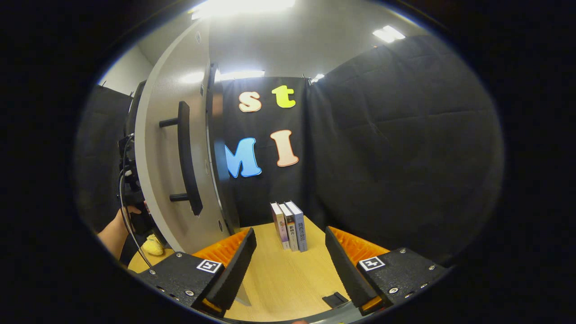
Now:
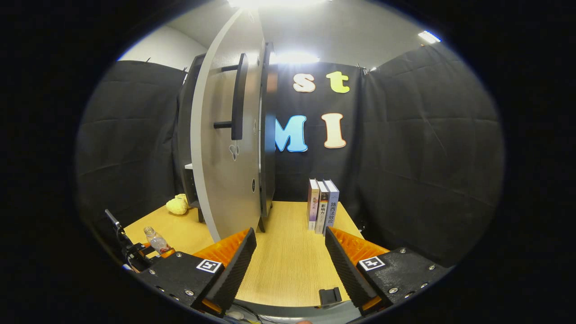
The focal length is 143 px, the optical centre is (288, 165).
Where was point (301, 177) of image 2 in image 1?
[261, 201]
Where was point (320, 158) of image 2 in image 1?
[276, 178]
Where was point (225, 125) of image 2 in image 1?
[182, 198]
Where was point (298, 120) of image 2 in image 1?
[247, 143]
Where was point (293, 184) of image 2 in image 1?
[255, 209]
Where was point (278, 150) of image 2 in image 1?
[232, 177]
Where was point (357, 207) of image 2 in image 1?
[323, 216]
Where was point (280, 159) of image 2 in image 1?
[236, 186]
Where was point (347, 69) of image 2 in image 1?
[292, 82]
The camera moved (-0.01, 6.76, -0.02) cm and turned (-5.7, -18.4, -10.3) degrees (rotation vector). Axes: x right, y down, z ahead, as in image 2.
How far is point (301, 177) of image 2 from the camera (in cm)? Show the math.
Same point in image 1: (261, 201)
Lens distortion: too large to triangulate
Estimated depth ≈ 100.5 cm
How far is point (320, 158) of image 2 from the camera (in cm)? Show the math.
Same point in image 1: (276, 178)
Lens distortion: small
Without the rotation = (276, 178) rotated by (5.7, 18.4, 10.3) degrees = (321, 166)
Parallax in y = 166 − 158 = 8 px, too small to triangulate
Estimated depth ≈ 98.2 cm
